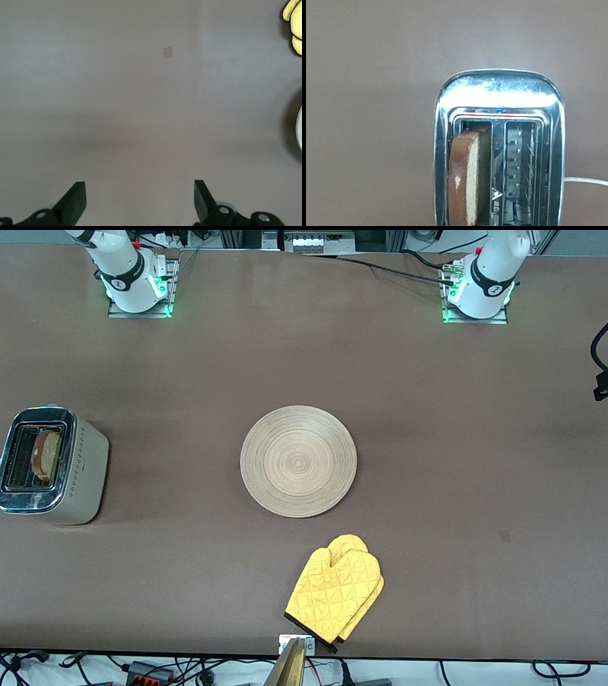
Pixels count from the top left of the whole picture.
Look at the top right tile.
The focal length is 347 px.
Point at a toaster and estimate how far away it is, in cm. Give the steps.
Pixel: (501, 96)
Edges: (434, 174), (563, 174)
Apparent size = 563 - 434 = 129 px
Actual size ~ 15.3 cm
Distance = focal length * actual size / apparent size = 347 * 15.3 / 129 = 41.2 cm
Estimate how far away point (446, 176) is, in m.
0.406
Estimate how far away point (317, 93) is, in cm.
57.0
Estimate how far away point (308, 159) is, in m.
0.586
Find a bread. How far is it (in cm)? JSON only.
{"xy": [467, 179], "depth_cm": 35.7}
